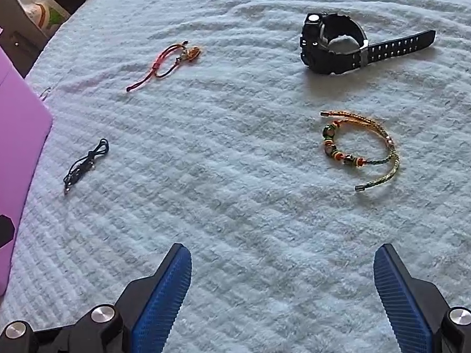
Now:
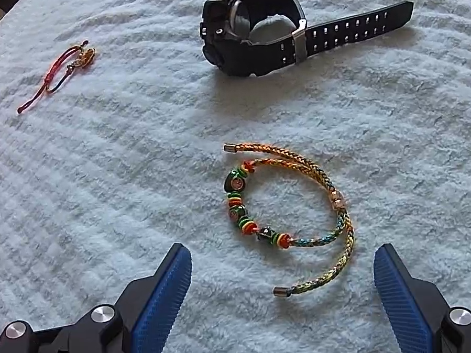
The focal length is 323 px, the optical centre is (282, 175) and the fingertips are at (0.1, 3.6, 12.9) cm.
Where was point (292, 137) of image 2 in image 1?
[362, 109]
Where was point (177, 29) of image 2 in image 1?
[271, 39]
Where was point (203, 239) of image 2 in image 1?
[307, 164]
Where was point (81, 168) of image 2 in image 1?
[208, 126]
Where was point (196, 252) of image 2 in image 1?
[304, 171]
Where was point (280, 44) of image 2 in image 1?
[352, 55]
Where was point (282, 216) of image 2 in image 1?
[357, 151]
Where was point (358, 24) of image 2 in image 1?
[400, 44]
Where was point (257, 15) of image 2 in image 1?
[332, 34]
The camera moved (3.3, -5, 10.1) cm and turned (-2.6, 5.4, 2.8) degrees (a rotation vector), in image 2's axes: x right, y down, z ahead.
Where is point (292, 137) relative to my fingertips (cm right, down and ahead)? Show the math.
In image 1: (362, 109)
Lens distortion: too large to triangulate
Depth ~ 16.0 cm
Right of the camera = (x - centre x) * depth / focal length = (292 - 282) * 16.0 / 323 = 0.5 cm
Down from the camera = (y - centre y) * depth / focal length = (137 - 175) * 16.0 / 323 = -1.9 cm
Offset = (right, down, depth) - fingertips = (0.5, -1.9, 16.0) - (0.1, 3.6, 12.9) = (0.4, -5.5, 3.1) cm
Is that point where the fingertips would close? no
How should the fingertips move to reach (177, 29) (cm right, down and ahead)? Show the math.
In image 1: (271, 39)
Lens distortion: too large to triangulate
Depth ~ 23.5 cm
Right of the camera ~ -8.6 cm
Down from the camera ~ -12.0 cm
Offset = (right, down, depth) - fingertips = (-8.6, -12.0, 23.5) - (0.1, 3.6, 12.9) = (-8.7, -15.6, 10.6) cm
Is that point where the fingertips would close? no
